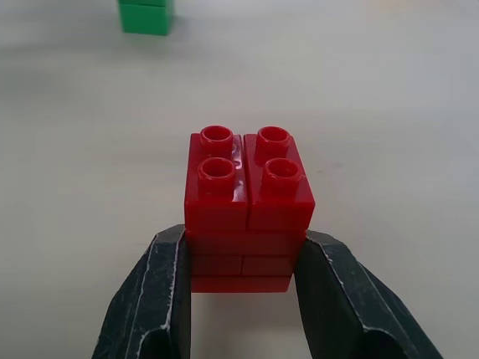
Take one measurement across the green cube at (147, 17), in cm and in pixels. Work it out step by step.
Actual size ≈ 3.4 cm
Edge pixels: (121, 17), (172, 17)
Apparent size = 172 - 121 = 51 px
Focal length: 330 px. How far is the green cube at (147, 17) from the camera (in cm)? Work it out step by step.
Depth = focal length × actual size / apparent size = 330 × 3.4 / 51 = 22.0 cm
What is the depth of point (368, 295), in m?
0.063
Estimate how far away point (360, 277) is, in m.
0.068
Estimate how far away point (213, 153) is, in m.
0.088
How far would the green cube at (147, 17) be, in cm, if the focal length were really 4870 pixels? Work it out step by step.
Depth = focal length × actual size / apparent size = 4870 × 3.4 / 51 = 324.7 cm
